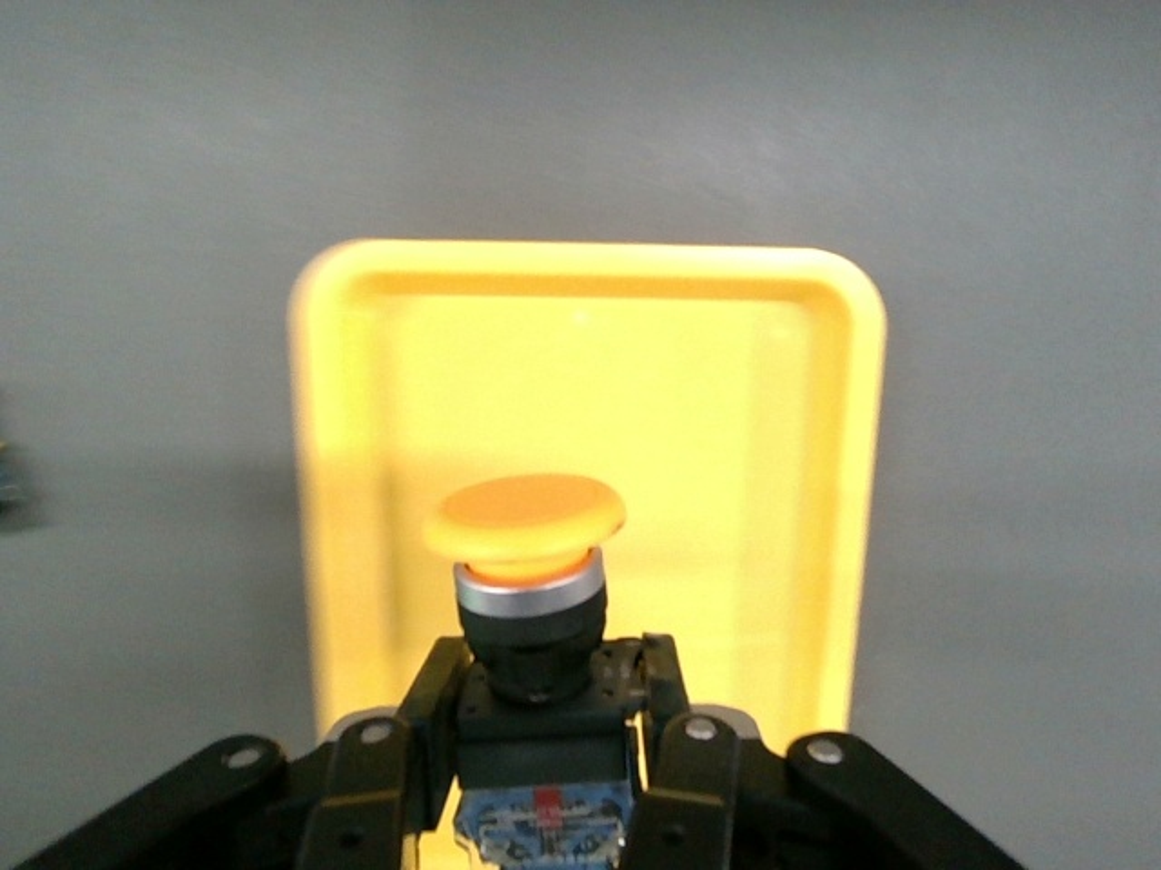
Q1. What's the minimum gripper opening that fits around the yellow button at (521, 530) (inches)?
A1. 1.5 inches

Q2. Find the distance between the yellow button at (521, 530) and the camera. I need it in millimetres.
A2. 131 millimetres

